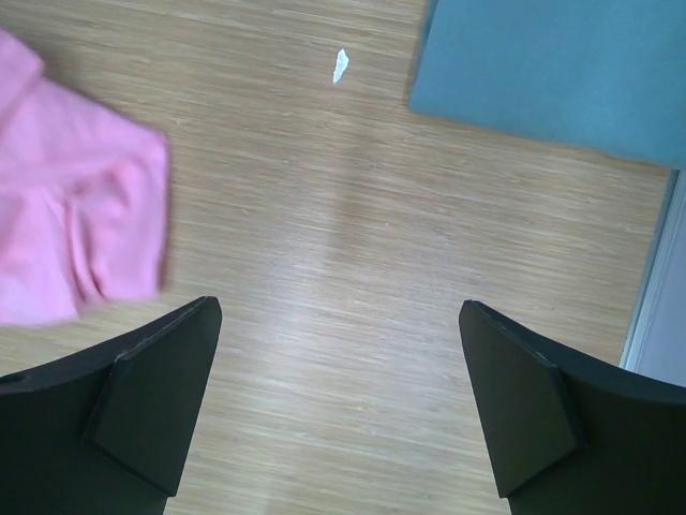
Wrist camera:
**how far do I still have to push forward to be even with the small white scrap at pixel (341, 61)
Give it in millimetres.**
281

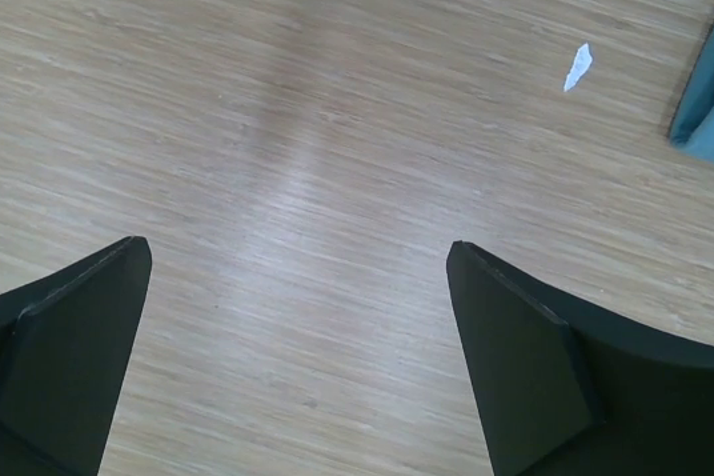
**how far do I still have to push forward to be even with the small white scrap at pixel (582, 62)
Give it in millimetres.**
176

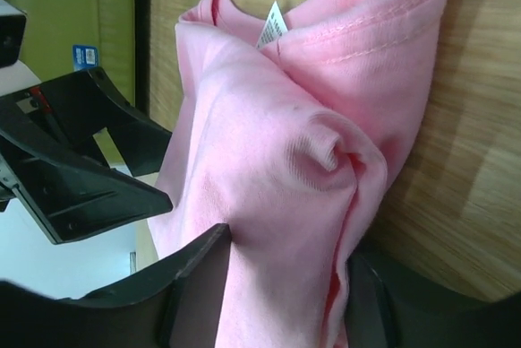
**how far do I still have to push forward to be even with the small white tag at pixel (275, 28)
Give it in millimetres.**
95

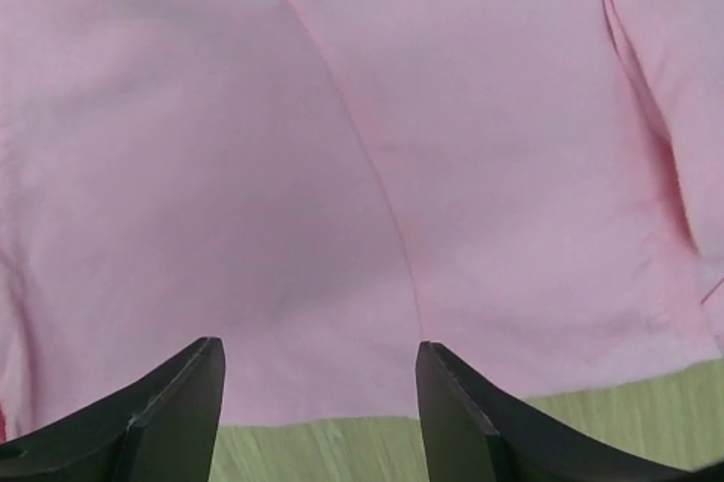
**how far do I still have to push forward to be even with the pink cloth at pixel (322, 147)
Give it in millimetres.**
100

